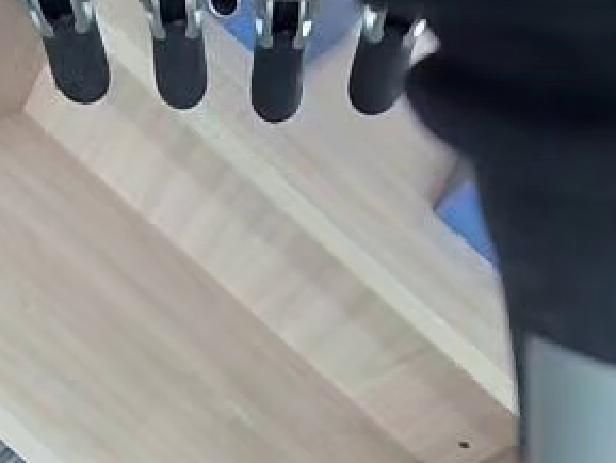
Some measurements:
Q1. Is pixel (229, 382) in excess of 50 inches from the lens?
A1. no

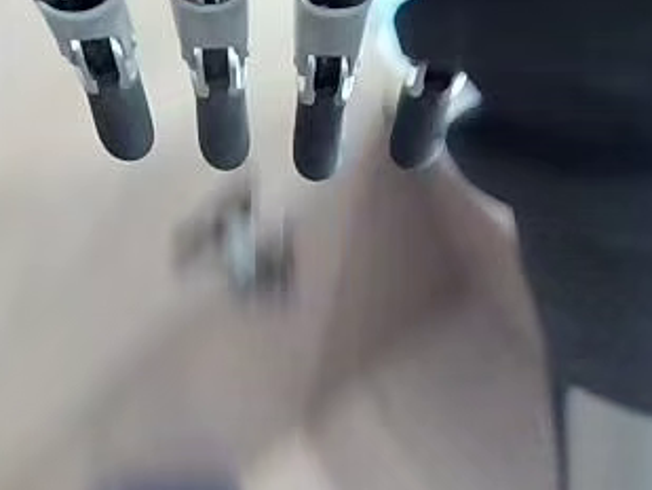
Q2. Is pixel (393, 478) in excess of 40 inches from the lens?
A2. no

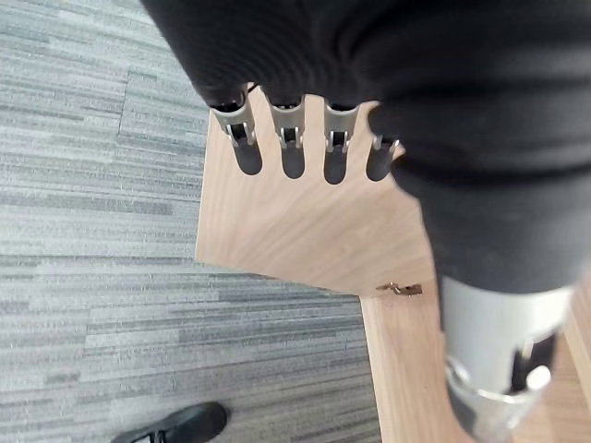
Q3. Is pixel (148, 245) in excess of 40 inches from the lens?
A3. no

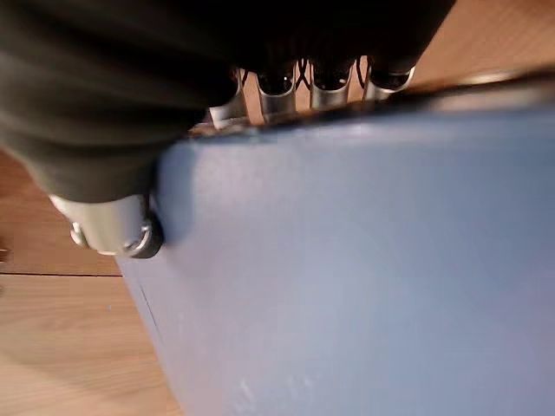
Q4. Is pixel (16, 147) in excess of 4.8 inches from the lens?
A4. no

